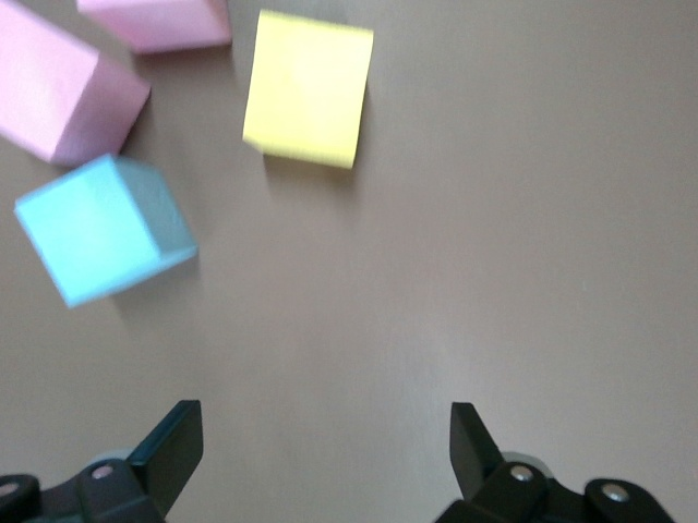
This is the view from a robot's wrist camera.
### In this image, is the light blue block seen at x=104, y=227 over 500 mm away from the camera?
no

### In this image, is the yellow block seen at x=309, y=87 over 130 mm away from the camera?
yes

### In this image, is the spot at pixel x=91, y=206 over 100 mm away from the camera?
yes

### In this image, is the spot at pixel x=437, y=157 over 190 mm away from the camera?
yes

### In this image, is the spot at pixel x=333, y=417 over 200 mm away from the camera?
yes

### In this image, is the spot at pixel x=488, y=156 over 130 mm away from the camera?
yes

